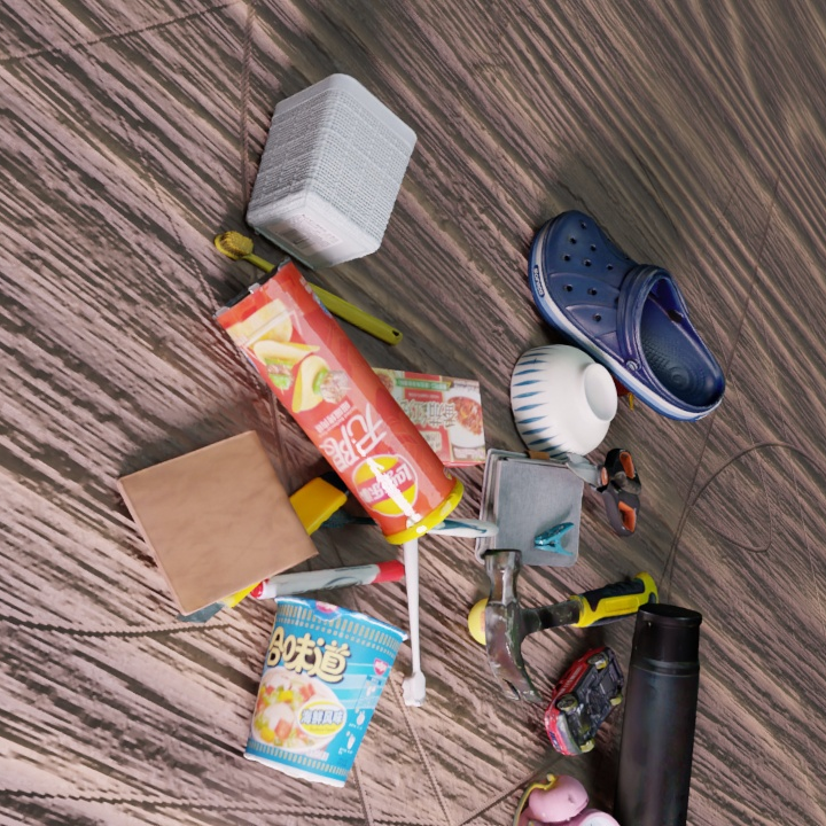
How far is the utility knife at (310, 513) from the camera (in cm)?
74.6
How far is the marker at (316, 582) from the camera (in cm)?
78.8
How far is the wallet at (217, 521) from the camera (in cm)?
70.5
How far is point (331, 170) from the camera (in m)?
0.762
